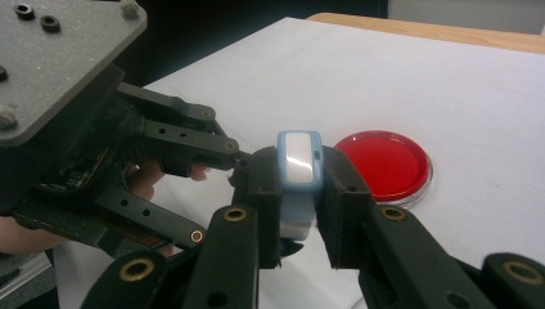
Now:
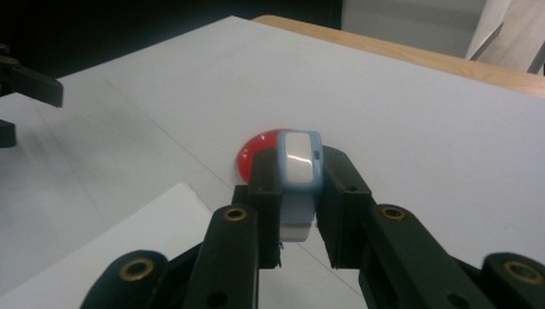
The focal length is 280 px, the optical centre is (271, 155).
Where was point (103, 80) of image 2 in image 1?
[174, 90]
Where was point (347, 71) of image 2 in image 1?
[425, 63]
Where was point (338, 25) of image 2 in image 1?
[385, 14]
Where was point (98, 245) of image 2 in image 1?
hidden
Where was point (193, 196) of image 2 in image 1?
hidden
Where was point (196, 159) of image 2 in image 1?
hidden
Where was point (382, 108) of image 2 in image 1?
[476, 102]
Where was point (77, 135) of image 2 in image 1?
hidden
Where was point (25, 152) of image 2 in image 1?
hidden
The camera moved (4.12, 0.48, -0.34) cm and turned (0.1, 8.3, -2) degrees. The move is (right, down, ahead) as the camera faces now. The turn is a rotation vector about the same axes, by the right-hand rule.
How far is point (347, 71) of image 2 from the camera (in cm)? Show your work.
Same point in image 1: (425, 63)
Lens distortion: small
Without the rotation = (425, 63) rotated by (-0.1, -8.3, 2) degrees = (379, 74)
Disparity in x = 379 - 347 = 32 px
Pixels from centre = 379 - 271 = 108 px
Depth = (focal length × move right - pixels from centre × move ahead) / disparity = (280 × 4.12 - 108 × (-0.34)) / 32 = (1153.6 - (-36.72)) / 32 = 1190.32 / 32 = 37.2 cm
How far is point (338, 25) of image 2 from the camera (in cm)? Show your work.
Same point in image 1: (385, 14)
Lens distortion: small
Without the rotation = (385, 14) rotated by (-0.1, -8.3, 2) degrees = (344, 24)
Disparity in x = 344 - 338 = 6 px, too small to triangulate
Depth by eye ≈ 162.7 cm
